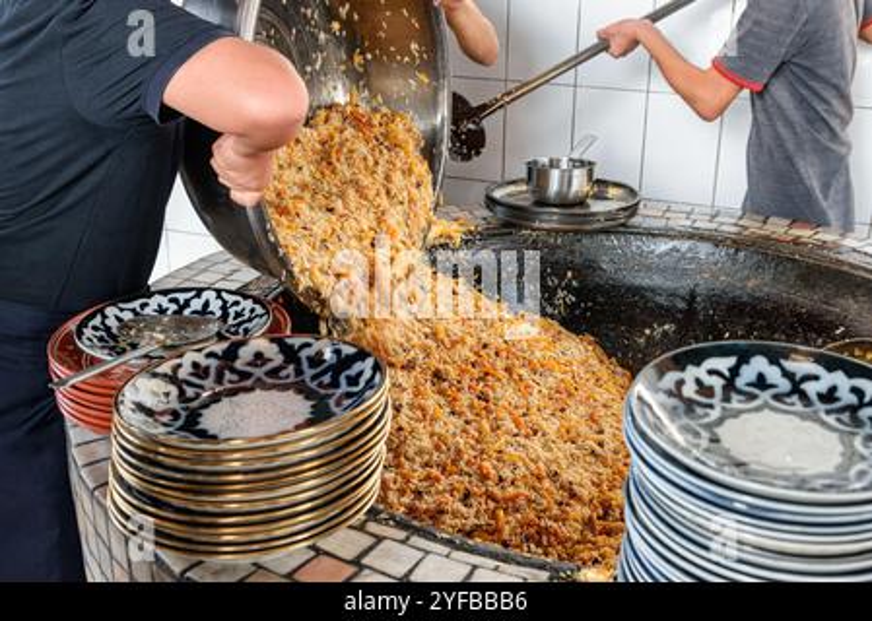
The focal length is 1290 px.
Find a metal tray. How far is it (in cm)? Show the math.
Pixel: (566, 218)
Opposite edges: (488, 206), (637, 208)
Size in the image = √((637 − 488)² + (208 − 206)²) = 149 px
Physical size ≈ 31.1 cm
Depth = focal length × physical size / size in the image = 1290 × 31.1 / 149 = 269.3 cm
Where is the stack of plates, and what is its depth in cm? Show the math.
Pixel: (249, 447)
Opposite edges: (109, 488), (389, 406)
Size in the image = √((389 − 109)² + (488 − 406)²) = 292 px
Physical size ≈ 35.4 cm
Depth = focal length × physical size / size in the image = 1290 × 35.4 / 292 = 156.4 cm
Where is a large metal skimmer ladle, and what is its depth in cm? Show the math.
Pixel: (152, 340)
Opposite edges: (49, 385), (216, 319)
Size in the image = √((216 − 49)² + (385 − 319)²) = 180 px
Physical size ≈ 26.3 cm
Depth = focal length × physical size / size in the image = 1290 × 26.3 / 180 = 188.5 cm
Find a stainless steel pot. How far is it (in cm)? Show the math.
Pixel: (564, 177)
Opposite edges: (533, 195), (597, 138)
Size in the image = √((597 − 533)² + (195 − 138)²) = 86 px
Physical size ≈ 17.9 cm
Depth = focal length × physical size / size in the image = 1290 × 17.9 / 86 = 268.5 cm
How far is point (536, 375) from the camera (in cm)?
246.7
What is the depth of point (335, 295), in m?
2.224
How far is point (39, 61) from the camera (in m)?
1.824
